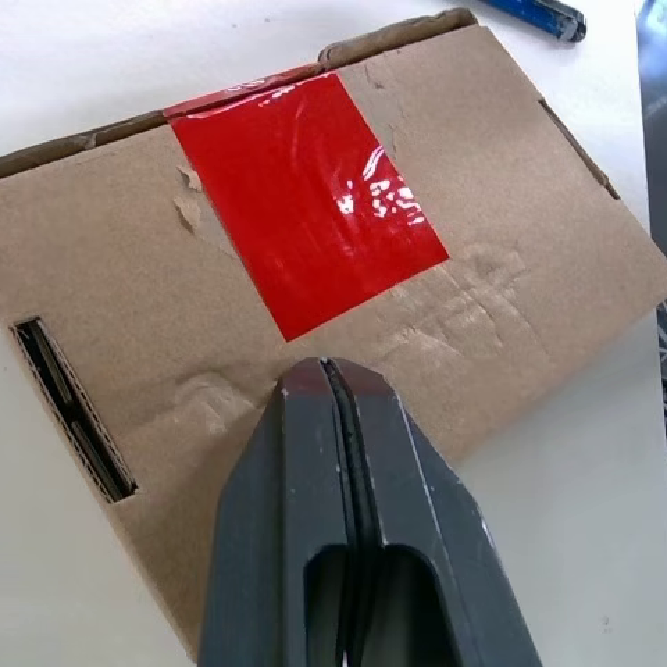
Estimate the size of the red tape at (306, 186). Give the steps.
True size ≈ 4.8 cm
Edge pixels: (258, 94), (367, 300)
Apparent size = √((367 - 258)² + (300 - 94)²) = 233 px
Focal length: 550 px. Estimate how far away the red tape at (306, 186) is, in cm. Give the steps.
Depth = focal length × true size / apparent size = 550 × 4.8 / 233 = 11.3 cm
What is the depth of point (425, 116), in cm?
12.6
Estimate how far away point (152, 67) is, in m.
0.182
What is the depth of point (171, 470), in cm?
8.8
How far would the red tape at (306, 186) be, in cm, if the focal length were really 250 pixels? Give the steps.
Depth = focal length × true size / apparent size = 250 × 4.8 / 233 = 5.2 cm
